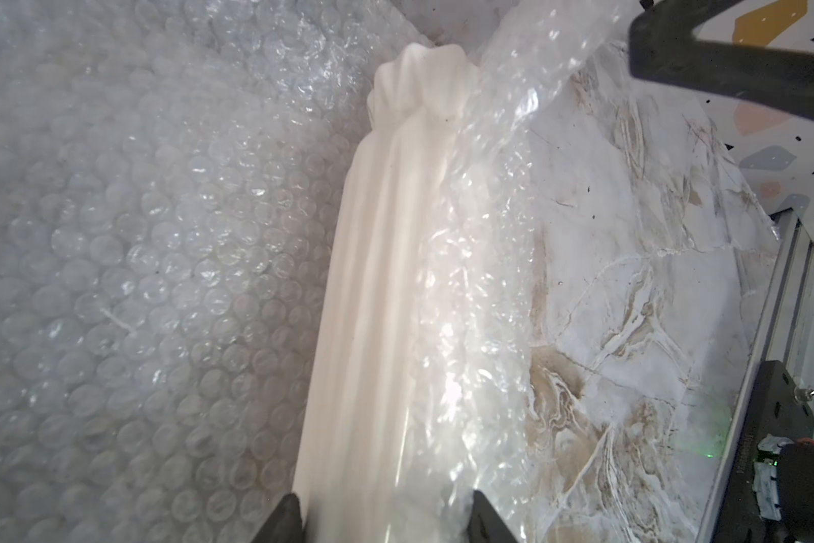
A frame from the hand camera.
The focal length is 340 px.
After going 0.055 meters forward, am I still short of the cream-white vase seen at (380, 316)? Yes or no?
No.
